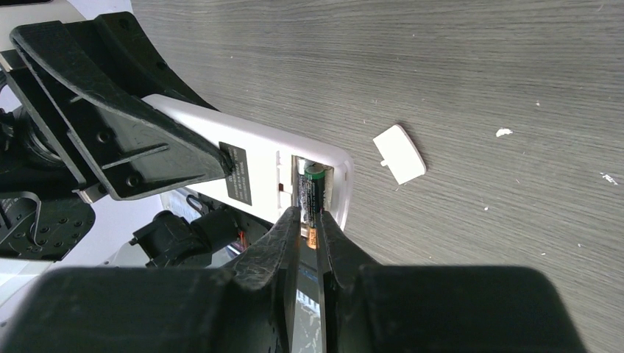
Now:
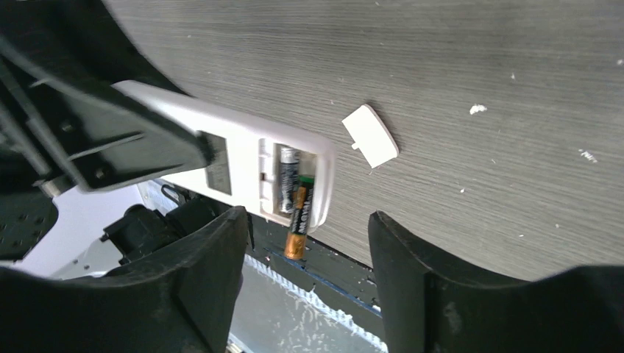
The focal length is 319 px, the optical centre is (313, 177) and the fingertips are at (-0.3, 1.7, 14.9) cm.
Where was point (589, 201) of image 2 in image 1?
[610, 222]
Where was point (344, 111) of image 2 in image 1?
[375, 130]
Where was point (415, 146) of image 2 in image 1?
[442, 165]
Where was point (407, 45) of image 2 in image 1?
[439, 73]
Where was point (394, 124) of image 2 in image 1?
[423, 144]
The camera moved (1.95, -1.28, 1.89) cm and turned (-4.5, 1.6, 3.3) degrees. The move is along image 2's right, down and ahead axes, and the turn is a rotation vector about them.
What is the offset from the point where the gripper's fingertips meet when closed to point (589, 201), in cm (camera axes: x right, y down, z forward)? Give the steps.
Match in image 1: (610, 222)
Lens distortion: small
Without the rotation = (610, 222) rotated by (4.5, -1.6, -3.3) degrees = (593, 180)
Shift in y = 180 − 201 = -21 px
Pixels from centre = 180 − 177 = 3 px
Depth = (focal length × move down − pixels from centre × move ahead) / shift = (319 × (-1.28) − 3 × 1.89) / (-21) = (-408.32 − 5.67) / (-21) = -413.99 / (-21) = 19.7 cm
Right of the camera ≈ 17.2 cm
Down from the camera ≈ 1.5 cm
From the fingertips = (right, down, depth) − fingertips = (17.2, 1.5, 19.7) − (-0.3, 1.7, 14.9) = (17.5, -0.2, 4.8) cm
If I closed now, would that point be between the fingertips? no
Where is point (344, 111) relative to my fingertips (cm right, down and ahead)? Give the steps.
Match in image 1: (375, 130)
Lens distortion: small
Without the rotation = (375, 130) rotated by (4.5, -1.6, -3.3) degrees = (363, 101)
Shift in x = 363 − 344 = 19 px
Pixels from centre = 363 − 313 = 50 px
Depth = (focal length × move right − pixels from centre × move ahead) / shift = (319 × 1.95 − 50 × 1.89) / 19 = (622.05 − 94.5) / 19 = 527.55 / 19 = 27.8 cm
Right of the camera = (x − centre x) × depth / focal length = (344 − 313) × 27.8 / 319 = 2.7 cm
Down from the camera = (y − centre y) × depth / focal length = (111 − 177) × 27.8 / 319 = -5.8 cm
From the fingertips = (right, down, depth) − fingertips = (2.7, -5.8, 27.8) − (-0.3, 1.7, 14.9) = (3.0, -7.5, 12.9) cm
If I closed now, would that point be between the fingertips? no
